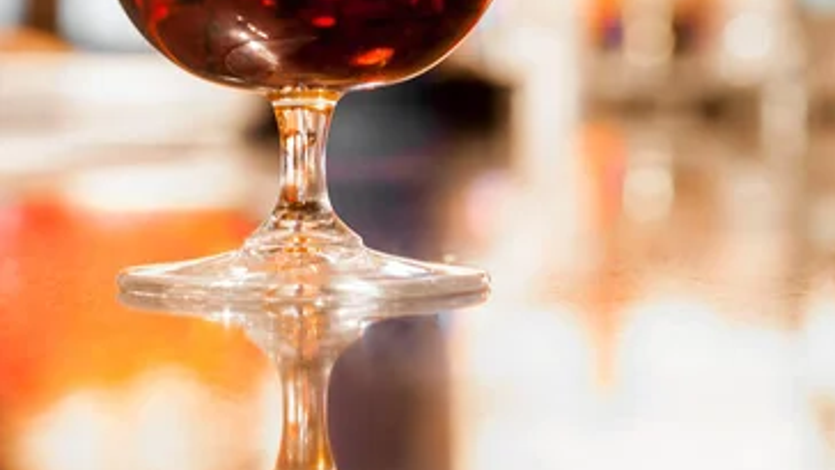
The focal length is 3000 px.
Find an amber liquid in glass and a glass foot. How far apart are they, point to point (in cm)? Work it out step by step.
Amber liquid in glass: at (308, 3), depth ~ 61.6 cm
Glass foot: at (303, 278), depth ~ 60.4 cm
Gap across the image ~ 5.5 cm
Depth gap = 61.6 - 60.4 = 1.2 cm
Total distance = sqrt(gap across the image**2 + depth gap**2) = sqrt(5.5**2 + 1.2**2) = 5.6 cm
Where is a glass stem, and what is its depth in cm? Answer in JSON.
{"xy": [303, 177], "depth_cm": 63.0}
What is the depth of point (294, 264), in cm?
61.4
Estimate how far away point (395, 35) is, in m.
0.63
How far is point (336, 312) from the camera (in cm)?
58.6
